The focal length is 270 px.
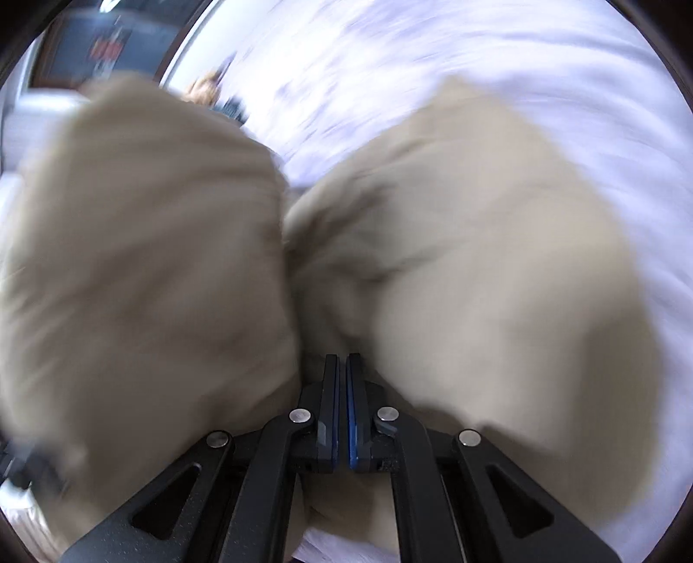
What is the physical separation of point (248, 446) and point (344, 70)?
15.40 inches

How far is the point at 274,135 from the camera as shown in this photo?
34.8 cm

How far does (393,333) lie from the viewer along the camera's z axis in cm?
12.2

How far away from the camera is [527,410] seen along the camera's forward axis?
0.079m

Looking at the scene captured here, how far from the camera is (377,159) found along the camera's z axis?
14.1 cm

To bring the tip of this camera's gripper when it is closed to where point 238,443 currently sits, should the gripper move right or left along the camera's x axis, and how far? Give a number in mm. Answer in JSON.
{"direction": "left", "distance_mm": 32}

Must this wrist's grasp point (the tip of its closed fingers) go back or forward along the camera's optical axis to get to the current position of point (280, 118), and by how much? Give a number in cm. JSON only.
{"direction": "forward", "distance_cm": 21.5}

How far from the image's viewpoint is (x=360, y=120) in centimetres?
23.4

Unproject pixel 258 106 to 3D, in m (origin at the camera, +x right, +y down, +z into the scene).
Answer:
(-0.176, -0.411, 0.454)

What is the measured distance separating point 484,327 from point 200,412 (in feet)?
0.355

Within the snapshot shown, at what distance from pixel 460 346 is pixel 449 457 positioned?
0.052 meters

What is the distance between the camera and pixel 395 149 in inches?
5.33

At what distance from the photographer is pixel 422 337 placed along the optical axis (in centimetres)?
11.3

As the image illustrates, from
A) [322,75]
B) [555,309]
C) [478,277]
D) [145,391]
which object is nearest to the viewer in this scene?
[145,391]

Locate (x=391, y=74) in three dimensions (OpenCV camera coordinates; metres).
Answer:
(0.057, -0.240, 0.211)

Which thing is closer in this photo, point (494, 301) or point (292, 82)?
point (494, 301)

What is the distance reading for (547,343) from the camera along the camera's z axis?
3.14 inches

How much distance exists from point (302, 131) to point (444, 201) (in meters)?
0.269

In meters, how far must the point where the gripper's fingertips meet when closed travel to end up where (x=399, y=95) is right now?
0.254

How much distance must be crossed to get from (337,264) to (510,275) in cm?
8.9

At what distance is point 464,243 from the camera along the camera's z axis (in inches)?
4.26

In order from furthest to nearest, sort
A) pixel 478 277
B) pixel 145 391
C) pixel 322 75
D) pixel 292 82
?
1. pixel 292 82
2. pixel 322 75
3. pixel 478 277
4. pixel 145 391

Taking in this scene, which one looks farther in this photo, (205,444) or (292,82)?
(292,82)

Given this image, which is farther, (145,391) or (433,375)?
(433,375)

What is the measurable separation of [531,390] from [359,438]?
0.072 meters

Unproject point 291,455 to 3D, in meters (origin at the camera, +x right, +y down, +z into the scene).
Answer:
(-0.013, 0.044, 0.063)

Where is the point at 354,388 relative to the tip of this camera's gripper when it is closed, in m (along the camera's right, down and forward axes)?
(0.004, -0.003, -0.038)
